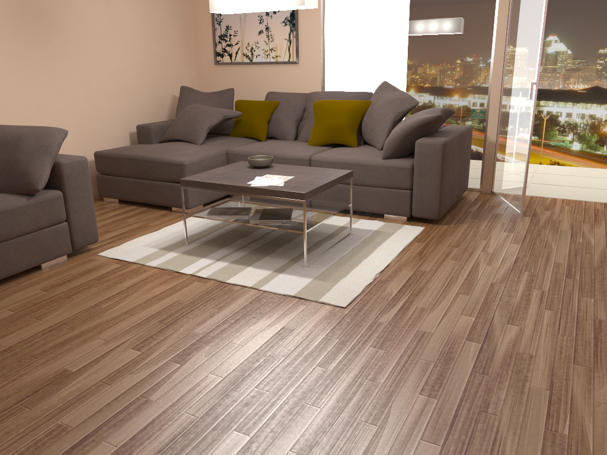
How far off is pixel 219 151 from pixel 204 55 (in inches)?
88.8

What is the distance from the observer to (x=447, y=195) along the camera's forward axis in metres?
4.81

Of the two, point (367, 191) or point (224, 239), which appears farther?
point (367, 191)

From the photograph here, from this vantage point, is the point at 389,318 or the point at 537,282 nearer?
the point at 389,318

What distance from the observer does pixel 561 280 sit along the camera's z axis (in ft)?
11.5

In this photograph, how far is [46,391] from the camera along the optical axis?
2.41 meters

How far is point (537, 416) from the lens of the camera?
2.19m

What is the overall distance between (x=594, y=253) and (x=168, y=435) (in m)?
3.40

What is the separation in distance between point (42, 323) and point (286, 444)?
178 centimetres

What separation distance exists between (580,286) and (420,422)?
1.87m

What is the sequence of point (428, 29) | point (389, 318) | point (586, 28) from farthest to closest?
point (586, 28)
point (428, 29)
point (389, 318)

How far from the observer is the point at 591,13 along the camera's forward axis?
840cm

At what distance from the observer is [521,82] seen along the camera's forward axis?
16.2 feet

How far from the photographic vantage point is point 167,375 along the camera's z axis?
8.25 feet

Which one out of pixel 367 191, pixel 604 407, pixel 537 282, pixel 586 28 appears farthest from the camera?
pixel 586 28

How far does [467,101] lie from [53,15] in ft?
14.3

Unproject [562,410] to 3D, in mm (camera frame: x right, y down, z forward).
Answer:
(1098, 774, 2226)

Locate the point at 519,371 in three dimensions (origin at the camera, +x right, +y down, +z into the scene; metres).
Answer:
(1.03, 0.69, 2.50)

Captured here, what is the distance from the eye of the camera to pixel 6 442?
82.1 inches

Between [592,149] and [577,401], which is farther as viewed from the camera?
[592,149]

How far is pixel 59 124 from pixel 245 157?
6.37 feet

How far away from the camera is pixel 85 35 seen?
5.56m

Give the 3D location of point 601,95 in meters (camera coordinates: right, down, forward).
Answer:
(4.85, -2.15, 8.55)
